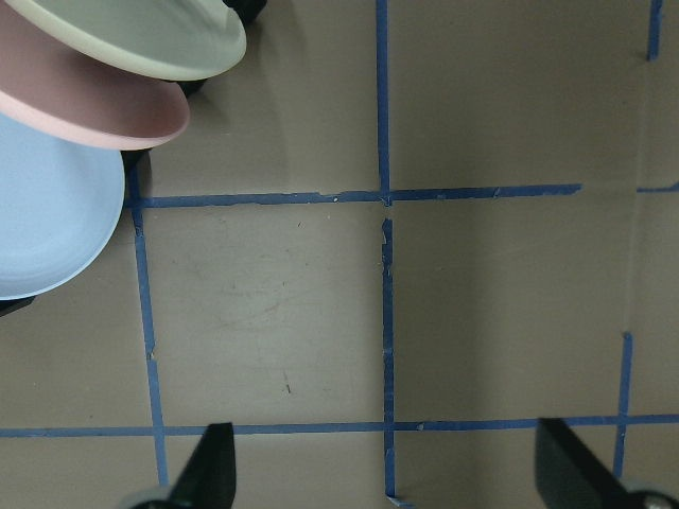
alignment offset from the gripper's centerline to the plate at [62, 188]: 26.9cm to the left; 8.6cm up
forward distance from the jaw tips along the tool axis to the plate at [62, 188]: 29.5cm
